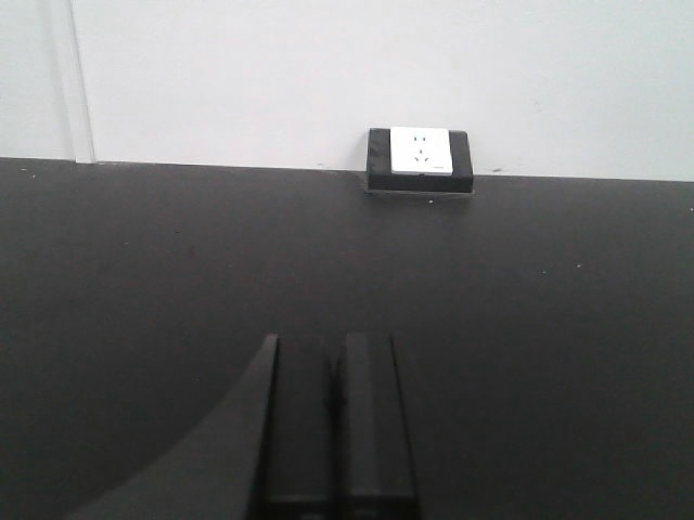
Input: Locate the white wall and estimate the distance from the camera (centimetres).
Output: (325, 76), 77.3 cm
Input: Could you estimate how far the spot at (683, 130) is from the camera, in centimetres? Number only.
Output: 79.8
